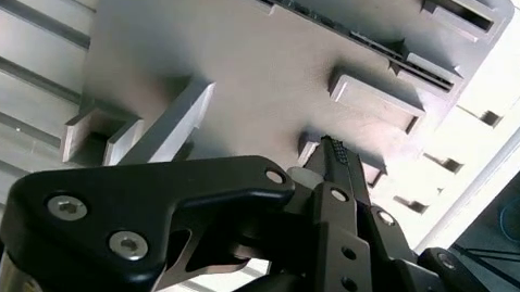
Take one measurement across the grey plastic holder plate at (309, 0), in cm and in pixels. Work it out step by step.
Actual size ≈ 23.7 cm
Opposite edges: (89, 51), (488, 51)
Size in pixels = 488 − 89 = 399 px
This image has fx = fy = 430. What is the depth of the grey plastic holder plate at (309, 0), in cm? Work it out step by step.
Distance = focal length × actual size / size in pixels = 430 × 23.7 / 399 = 25.5 cm
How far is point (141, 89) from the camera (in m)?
0.27
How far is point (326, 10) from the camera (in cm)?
24.0
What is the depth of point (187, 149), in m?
0.29
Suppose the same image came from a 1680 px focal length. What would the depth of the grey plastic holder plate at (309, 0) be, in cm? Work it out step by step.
Distance = focal length × actual size / size in pixels = 1680 × 23.7 / 399 = 99.8 cm
